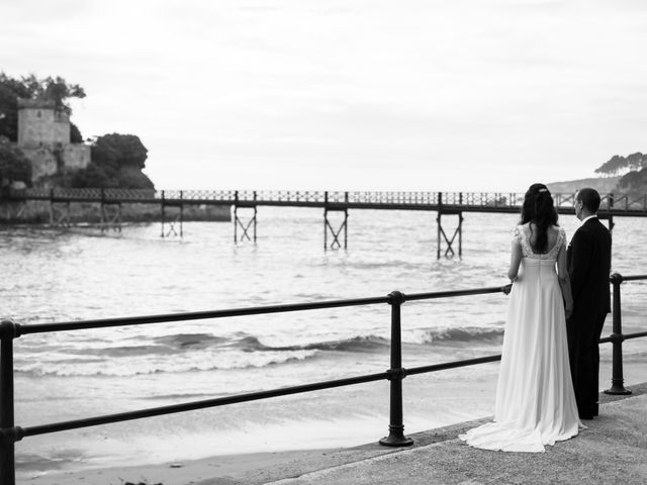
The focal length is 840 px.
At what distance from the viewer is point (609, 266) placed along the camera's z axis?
6.19m

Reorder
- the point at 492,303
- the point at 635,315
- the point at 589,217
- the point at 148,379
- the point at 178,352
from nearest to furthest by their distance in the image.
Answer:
1. the point at 589,217
2. the point at 148,379
3. the point at 178,352
4. the point at 635,315
5. the point at 492,303

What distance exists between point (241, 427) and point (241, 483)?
5429mm

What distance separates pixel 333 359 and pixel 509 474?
1235 centimetres

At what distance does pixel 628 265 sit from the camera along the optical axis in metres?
66.5

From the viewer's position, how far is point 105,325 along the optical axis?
4.30 meters

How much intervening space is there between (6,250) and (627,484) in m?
68.0

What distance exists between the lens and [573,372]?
5.98 metres

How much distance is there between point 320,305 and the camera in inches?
204

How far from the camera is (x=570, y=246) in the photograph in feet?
19.5

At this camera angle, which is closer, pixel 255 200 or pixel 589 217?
pixel 589 217

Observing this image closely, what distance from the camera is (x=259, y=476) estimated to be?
471cm

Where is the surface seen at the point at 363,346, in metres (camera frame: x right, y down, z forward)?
(0.88, 2.28, 18.50)

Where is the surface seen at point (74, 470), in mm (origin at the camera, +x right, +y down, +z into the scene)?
(-2474, 2263, 8336)

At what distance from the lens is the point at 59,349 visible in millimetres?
18344

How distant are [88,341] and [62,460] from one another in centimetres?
1135

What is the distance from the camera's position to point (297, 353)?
692 inches

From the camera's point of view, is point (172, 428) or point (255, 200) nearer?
point (172, 428)

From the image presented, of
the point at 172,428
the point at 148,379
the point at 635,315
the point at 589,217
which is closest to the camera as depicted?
the point at 589,217

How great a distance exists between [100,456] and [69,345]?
1070 cm

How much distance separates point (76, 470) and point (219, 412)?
8.94 ft

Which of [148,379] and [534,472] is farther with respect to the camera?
[148,379]

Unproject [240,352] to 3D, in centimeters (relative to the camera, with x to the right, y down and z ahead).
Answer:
(-179, 236, 1806)
